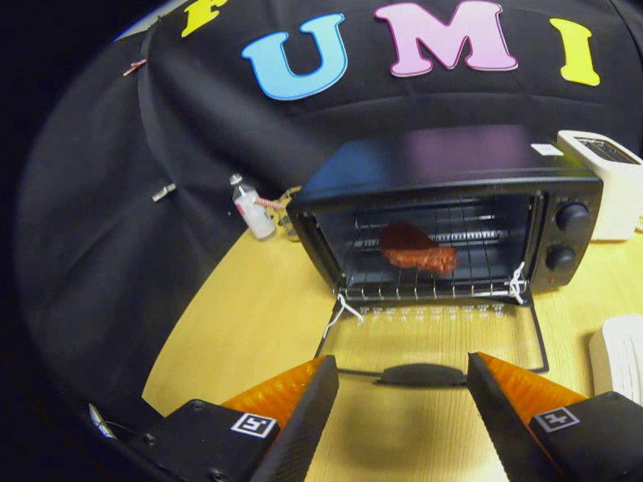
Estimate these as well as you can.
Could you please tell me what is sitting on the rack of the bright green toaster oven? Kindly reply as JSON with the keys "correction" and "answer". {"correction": "The toaster oven is black, not bright green.", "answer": "A reddish-brown item that looks like a chicken drumstick is on the rack."}
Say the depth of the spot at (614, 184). 187 millimeters
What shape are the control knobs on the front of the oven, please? The control knobs are round.
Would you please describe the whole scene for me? A toaster oven stands with its door open on a light wood-coloured table, with a drumstick-shaped item on its rack. Behind it hangs dark cloth decorated with large colourful letters, and other items, including a small bottle, sit nearby. The two fingers of a gripper, with orange parts and black-and-white markers, reach in from the bottom of the view.
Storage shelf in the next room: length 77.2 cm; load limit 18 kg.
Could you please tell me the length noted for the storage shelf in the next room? The noted length of the storage shelf is 77.2 cm.
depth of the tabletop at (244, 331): 415 millimeters
